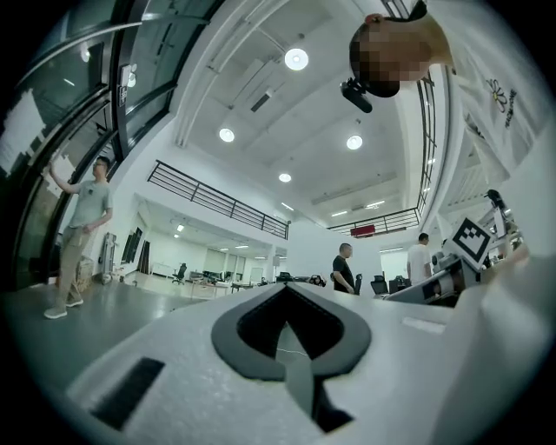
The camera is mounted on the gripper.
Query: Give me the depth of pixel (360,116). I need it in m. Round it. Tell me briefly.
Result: It's roughly 3.3 meters from the lens.
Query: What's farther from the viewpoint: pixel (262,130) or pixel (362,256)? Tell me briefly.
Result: Pixel (262,130), by depth.
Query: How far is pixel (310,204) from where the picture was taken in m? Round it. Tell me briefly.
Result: 8.9 meters from the camera.
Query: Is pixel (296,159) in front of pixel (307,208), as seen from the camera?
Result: yep
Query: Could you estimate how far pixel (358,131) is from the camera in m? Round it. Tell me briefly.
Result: Depth: 3.9 meters.
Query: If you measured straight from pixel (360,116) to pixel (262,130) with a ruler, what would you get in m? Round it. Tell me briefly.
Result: I'd say 3.7 meters.
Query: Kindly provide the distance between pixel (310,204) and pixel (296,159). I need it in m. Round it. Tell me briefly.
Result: ~3.9 meters
